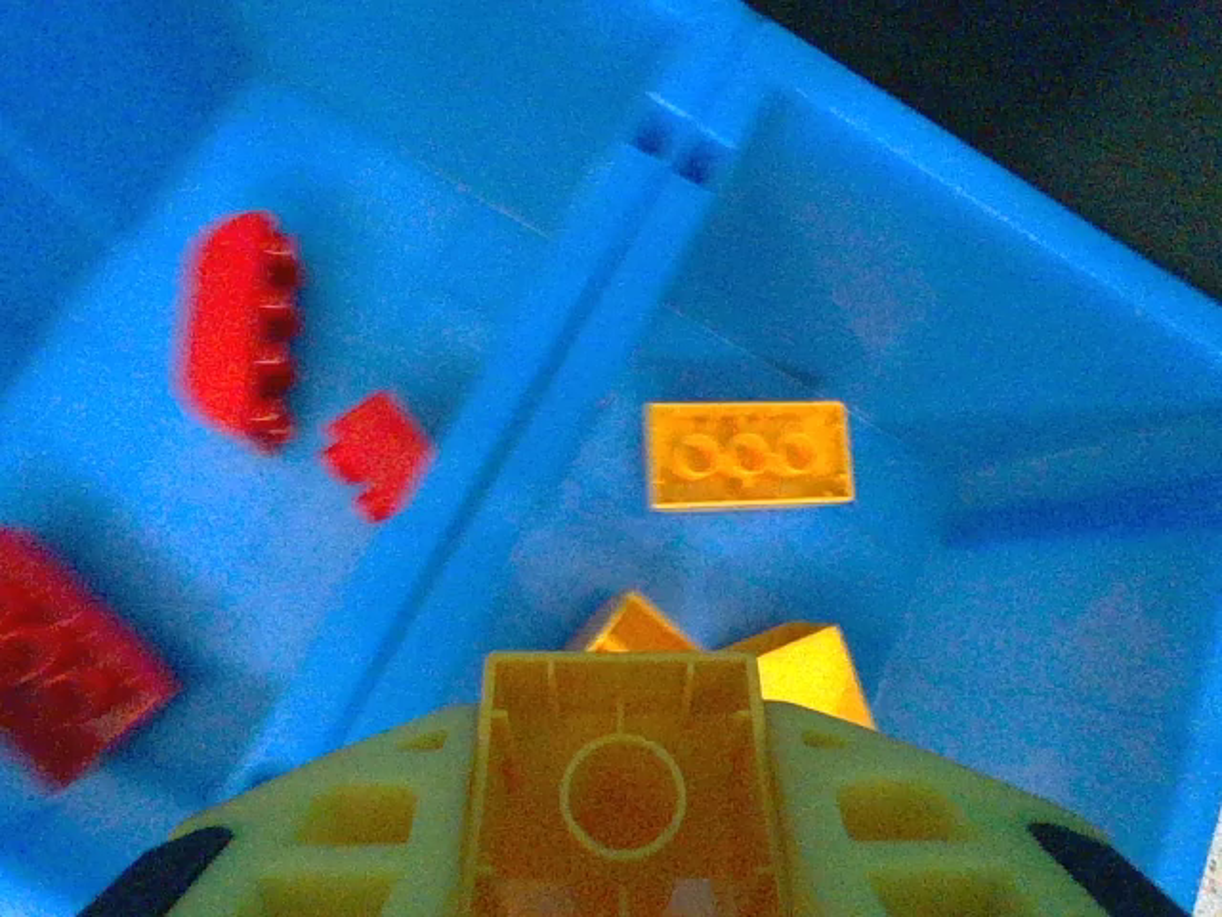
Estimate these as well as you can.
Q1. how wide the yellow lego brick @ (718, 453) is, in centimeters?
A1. ~3.2 centimeters.

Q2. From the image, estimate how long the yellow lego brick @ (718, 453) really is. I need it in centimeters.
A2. ~6.5 centimeters.

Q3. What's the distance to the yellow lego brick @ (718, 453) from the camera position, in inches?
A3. ~8.9 inches.

